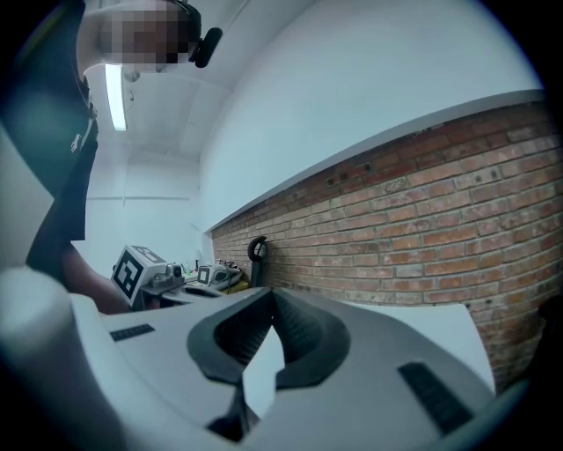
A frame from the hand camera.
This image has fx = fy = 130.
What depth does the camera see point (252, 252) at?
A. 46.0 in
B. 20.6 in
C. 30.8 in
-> C
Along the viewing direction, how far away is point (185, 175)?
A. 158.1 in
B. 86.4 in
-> B
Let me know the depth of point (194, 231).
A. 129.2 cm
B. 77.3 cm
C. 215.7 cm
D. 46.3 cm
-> C
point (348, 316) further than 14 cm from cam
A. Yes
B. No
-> B
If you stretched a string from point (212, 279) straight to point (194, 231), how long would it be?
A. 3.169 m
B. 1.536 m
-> B
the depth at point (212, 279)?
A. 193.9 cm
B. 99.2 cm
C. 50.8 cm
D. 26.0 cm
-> B
